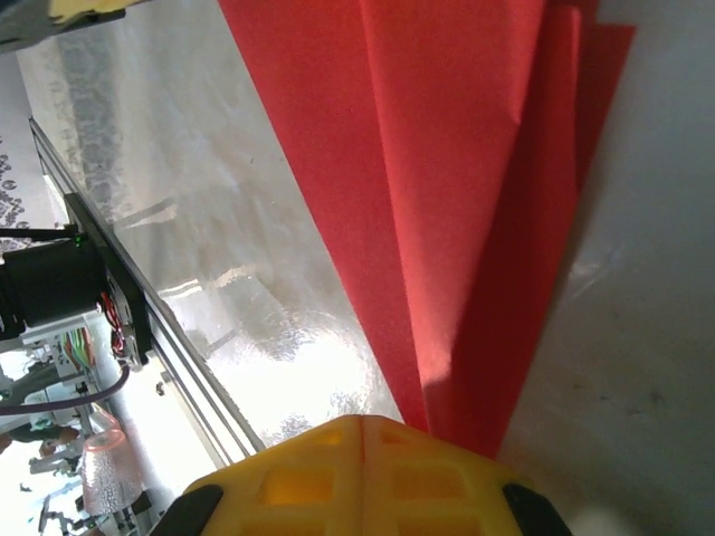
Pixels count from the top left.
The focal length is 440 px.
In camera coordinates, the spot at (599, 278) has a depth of 6 cm.
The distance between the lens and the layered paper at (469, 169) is 7 cm.
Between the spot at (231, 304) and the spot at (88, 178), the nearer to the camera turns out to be the spot at (231, 304).
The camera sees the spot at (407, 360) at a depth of 9 cm.
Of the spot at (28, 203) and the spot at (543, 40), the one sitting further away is the spot at (28, 203).
